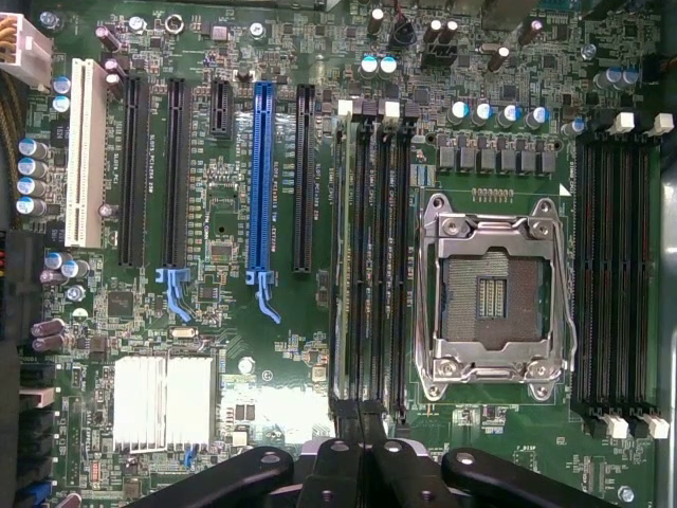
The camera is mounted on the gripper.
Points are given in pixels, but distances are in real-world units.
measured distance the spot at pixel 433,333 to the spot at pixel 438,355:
0.4in.
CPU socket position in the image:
494,297
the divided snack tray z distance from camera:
Can't see any divided snack tray.
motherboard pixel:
266,350
